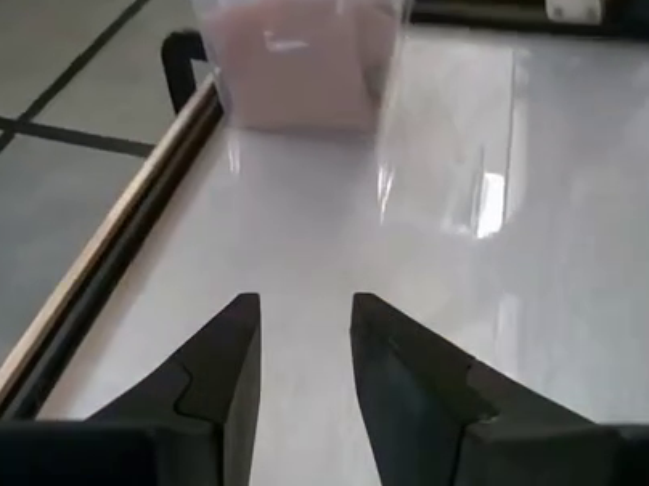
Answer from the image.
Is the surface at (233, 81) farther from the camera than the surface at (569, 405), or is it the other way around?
the surface at (233, 81)

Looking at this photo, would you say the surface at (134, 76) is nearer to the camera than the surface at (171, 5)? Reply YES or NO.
YES

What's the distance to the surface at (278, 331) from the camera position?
approximately 35.4 cm

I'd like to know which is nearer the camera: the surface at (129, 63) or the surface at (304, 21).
the surface at (304, 21)

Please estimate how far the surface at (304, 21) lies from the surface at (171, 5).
approximately 256.6 cm

